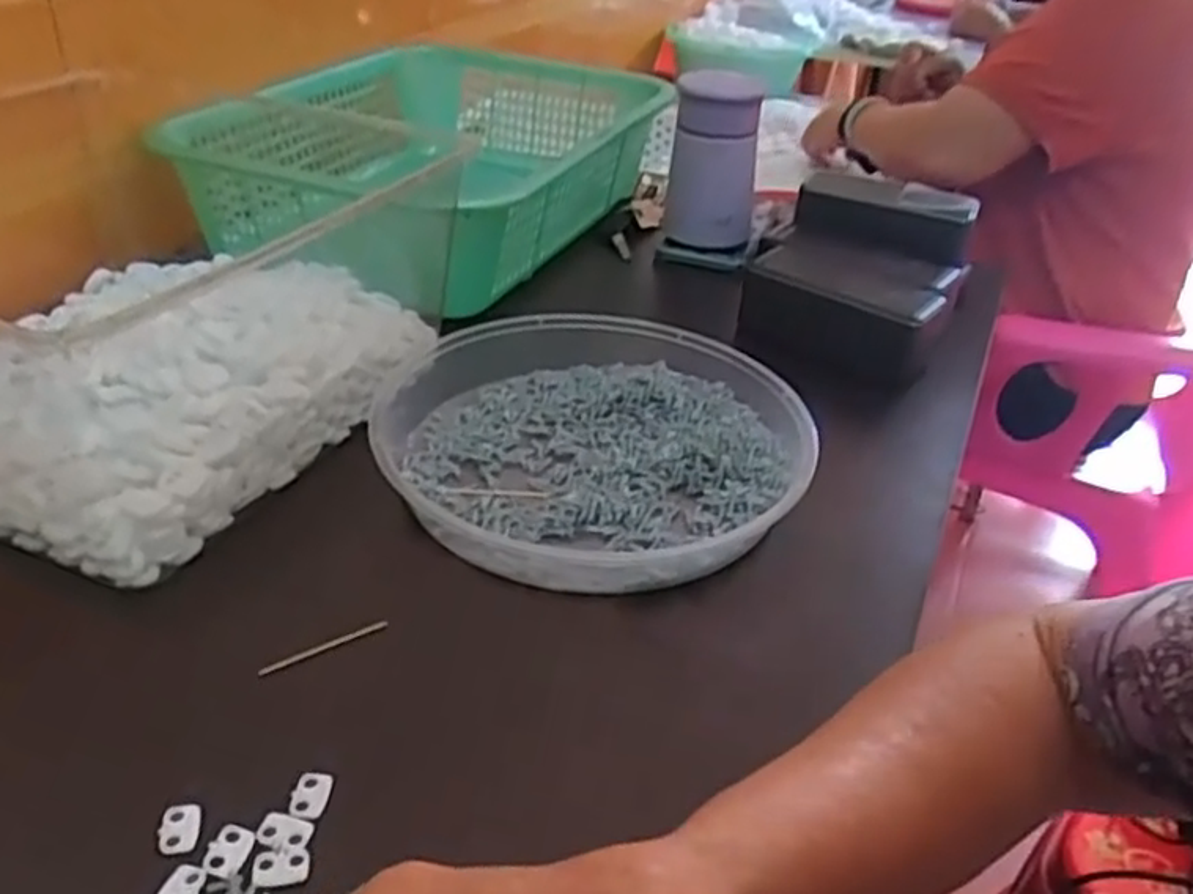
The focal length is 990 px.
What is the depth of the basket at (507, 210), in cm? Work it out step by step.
Endpoints: (150, 127), (628, 197)
True size ≈ 39.1 cm
Size in the image = √((628 − 150)² + (197 − 127)²) = 483 px
Distance from the camera = focal length × true size / size in the image = 990 × 39.1 / 483 = 80.1 cm
